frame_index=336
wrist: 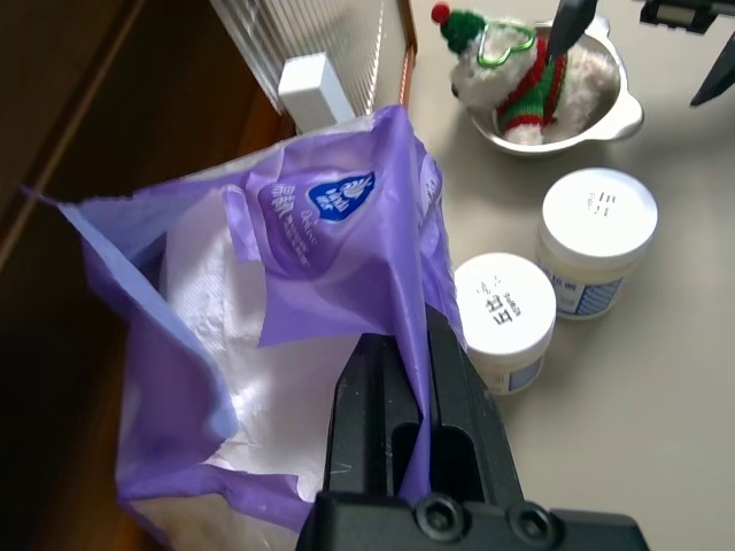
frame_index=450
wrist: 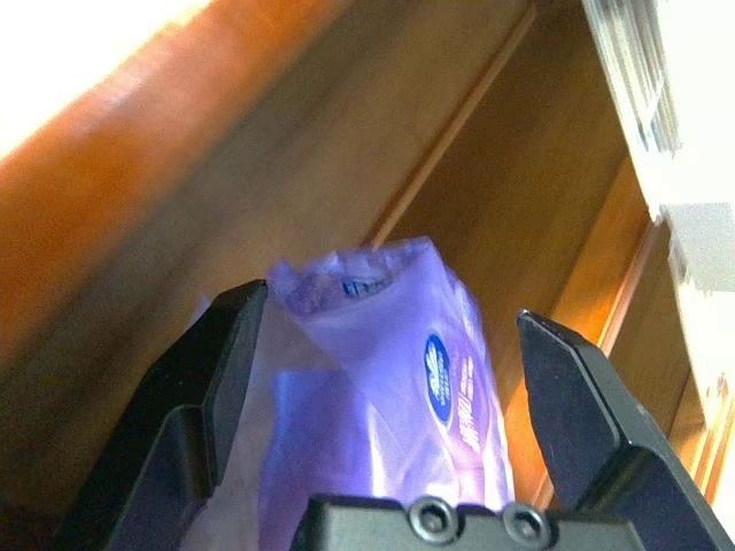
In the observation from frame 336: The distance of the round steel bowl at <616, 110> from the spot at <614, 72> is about 3.2 centimetres.
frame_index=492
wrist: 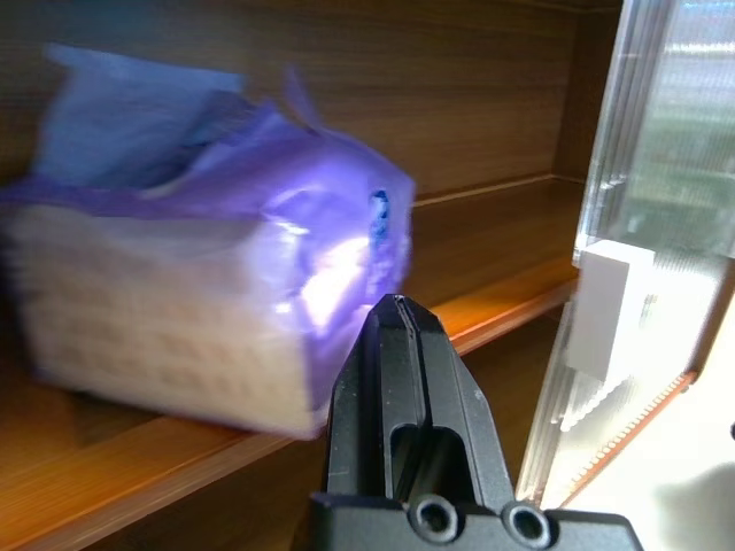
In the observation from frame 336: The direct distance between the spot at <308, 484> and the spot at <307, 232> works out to 6.3 centimetres.
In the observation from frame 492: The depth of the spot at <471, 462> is 6.5 centimetres.
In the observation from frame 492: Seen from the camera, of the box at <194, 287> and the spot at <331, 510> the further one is the box at <194, 287>.
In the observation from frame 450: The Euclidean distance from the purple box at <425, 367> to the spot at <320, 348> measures 2.8 centimetres.
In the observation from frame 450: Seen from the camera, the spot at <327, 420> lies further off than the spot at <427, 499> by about 3.8 centimetres.
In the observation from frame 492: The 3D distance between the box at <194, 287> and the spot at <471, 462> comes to 7.1 centimetres.
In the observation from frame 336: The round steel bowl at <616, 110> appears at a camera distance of 31.4 centimetres.
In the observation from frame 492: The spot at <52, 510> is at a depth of 10.5 centimetres.
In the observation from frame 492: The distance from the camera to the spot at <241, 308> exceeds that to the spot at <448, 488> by 3.6 centimetres.
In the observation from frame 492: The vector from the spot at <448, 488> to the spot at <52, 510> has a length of 9.7 centimetres.
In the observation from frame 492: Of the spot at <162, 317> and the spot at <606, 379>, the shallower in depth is the spot at <162, 317>.
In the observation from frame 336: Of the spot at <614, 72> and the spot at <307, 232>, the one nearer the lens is the spot at <307, 232>.
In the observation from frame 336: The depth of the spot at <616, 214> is 22.4 centimetres.
